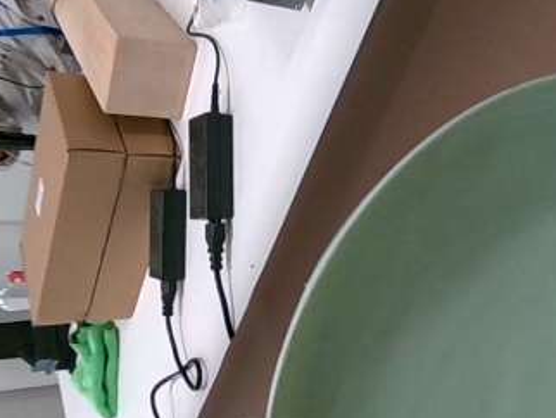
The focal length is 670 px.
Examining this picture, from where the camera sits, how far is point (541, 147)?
0.177 metres

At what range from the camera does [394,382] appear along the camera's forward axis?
179mm

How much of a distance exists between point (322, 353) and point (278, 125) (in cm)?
44.2

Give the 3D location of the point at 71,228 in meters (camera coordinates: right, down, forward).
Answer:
(-0.243, 0.023, 0.802)

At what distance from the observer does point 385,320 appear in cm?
17.5

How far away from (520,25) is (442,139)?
0.751 feet

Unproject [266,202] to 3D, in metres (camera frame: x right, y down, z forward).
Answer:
(-0.009, -0.005, 0.610)

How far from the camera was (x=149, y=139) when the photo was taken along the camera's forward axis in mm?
793

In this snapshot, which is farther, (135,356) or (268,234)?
(135,356)

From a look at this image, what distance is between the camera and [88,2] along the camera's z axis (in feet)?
2.671

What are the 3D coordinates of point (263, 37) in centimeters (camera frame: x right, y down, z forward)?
(-1.3, -15.7, 61.6)

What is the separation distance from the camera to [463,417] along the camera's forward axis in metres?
0.189

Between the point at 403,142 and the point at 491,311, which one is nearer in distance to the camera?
the point at 491,311

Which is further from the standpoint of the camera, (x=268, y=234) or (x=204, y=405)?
(x=204, y=405)

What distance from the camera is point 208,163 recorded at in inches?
26.48

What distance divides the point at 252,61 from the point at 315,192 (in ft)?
0.558

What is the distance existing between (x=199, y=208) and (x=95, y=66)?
0.231m

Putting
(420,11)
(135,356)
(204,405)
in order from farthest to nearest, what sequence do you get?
(135,356), (204,405), (420,11)

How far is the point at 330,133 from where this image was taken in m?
0.517

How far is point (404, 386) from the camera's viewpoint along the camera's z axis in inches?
7.12

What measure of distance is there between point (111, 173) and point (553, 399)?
644mm

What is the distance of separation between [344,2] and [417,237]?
370mm

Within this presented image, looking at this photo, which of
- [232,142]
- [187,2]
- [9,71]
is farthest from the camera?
[9,71]
